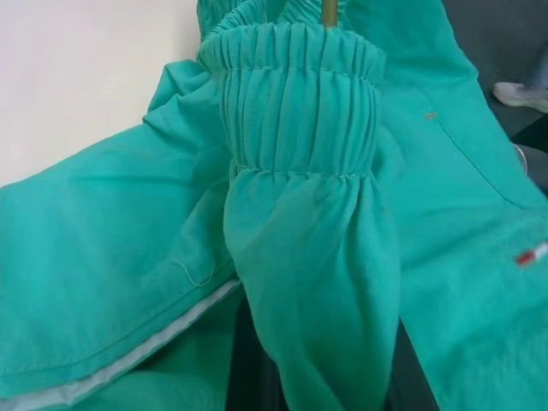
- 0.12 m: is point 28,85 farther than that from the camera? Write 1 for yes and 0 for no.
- 1
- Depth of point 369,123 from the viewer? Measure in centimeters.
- 6.7 cm
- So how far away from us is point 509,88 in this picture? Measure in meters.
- 1.128 m
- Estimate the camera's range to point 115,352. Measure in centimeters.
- 9.8 cm
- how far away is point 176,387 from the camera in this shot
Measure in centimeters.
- 9.6 cm
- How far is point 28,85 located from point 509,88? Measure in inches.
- 53.6 in
